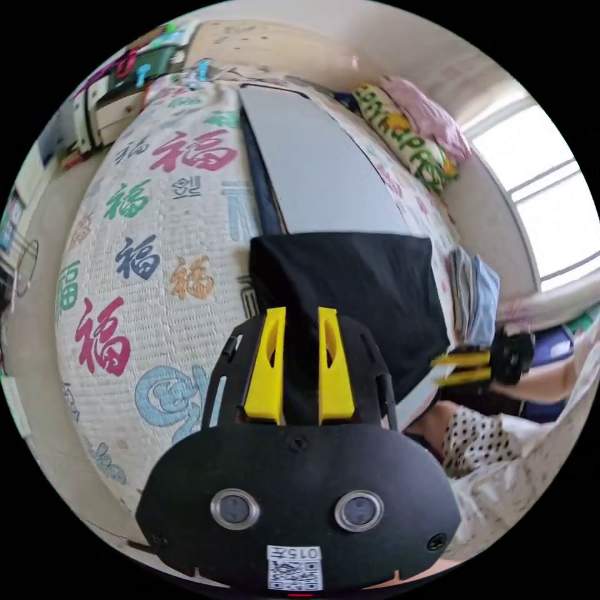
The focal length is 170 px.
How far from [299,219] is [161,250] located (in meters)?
0.316

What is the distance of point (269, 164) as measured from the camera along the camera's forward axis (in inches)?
15.51

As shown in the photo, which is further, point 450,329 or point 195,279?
point 450,329

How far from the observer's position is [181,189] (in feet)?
0.968

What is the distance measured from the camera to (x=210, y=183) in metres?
0.328

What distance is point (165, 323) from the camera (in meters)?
0.243

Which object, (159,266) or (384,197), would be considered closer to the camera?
(159,266)

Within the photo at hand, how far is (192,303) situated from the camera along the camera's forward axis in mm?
273

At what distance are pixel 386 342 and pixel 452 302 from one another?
677 mm

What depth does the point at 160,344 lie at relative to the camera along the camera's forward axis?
0.231 metres

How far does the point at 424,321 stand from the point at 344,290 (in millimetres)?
371

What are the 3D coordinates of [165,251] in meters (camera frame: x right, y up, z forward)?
(-0.271, 0.109, 0.264)

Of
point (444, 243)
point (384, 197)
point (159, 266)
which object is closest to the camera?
point (159, 266)

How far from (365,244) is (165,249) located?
49.0 centimetres

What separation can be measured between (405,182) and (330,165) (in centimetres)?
75.3

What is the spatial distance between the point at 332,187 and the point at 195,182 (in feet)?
1.325

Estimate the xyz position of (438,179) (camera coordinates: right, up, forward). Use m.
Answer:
(1.303, 1.241, 1.099)

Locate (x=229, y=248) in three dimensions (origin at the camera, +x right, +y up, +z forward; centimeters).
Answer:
(-15.2, 12.0, 32.3)

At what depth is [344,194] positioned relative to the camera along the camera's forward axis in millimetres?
495

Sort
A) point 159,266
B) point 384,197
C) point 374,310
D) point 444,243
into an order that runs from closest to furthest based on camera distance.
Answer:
point 159,266 → point 374,310 → point 384,197 → point 444,243

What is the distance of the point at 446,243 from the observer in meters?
0.953

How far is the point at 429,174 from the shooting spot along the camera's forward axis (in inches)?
40.96

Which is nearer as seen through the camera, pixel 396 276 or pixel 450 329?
pixel 396 276
